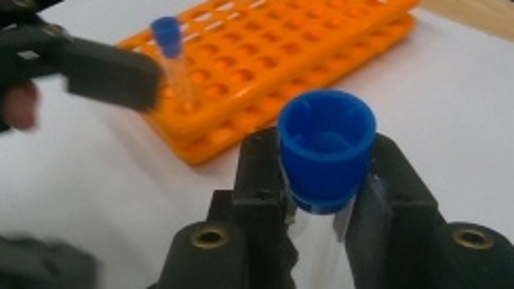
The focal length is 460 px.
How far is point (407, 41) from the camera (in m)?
0.405
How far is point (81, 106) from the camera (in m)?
0.388
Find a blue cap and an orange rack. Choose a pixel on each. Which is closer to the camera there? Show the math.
Blue cap: at (327, 119), depth ≈ 8.5 cm
Orange rack: at (295, 28), depth ≈ 36.2 cm
Comparison: 8.5 < 36.2
Closer to the camera: blue cap
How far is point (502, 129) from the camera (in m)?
0.324
